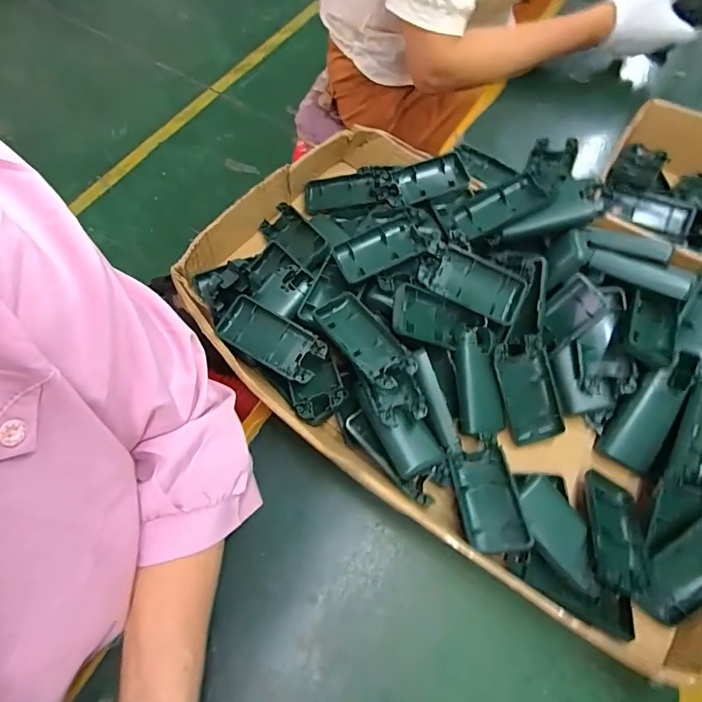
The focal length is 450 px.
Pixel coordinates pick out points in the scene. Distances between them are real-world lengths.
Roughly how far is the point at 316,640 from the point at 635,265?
1.350 ft

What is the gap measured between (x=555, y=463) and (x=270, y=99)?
158.1 centimetres

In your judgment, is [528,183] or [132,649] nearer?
[132,649]

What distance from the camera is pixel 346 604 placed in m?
0.35

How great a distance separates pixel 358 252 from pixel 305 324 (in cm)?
8.9

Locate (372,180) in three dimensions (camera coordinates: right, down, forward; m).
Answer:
(0.024, -0.195, 0.520)

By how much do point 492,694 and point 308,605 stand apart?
144mm

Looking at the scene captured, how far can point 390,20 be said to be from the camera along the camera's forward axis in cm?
71.1

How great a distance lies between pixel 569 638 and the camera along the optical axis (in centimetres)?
35.8

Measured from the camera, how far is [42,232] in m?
0.21

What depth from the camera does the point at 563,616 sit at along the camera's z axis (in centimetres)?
31.7

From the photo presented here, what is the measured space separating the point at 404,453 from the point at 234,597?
17.4 cm

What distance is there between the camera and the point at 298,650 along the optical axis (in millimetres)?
337

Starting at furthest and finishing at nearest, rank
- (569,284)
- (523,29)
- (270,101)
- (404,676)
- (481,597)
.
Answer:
(270,101), (523,29), (569,284), (481,597), (404,676)

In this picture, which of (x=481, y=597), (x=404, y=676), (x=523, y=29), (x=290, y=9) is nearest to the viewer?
(x=404, y=676)

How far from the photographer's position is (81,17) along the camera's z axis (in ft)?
5.57

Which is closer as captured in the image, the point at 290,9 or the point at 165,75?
the point at 165,75

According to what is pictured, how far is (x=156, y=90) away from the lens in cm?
159.6

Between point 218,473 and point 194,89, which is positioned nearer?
point 218,473

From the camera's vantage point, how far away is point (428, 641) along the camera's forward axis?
0.35 m

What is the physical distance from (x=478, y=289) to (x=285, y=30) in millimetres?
1785

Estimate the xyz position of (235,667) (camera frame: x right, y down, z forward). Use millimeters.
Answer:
(-85, 231, 327)

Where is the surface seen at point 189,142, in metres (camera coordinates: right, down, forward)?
(-0.558, -0.718, 1.520)
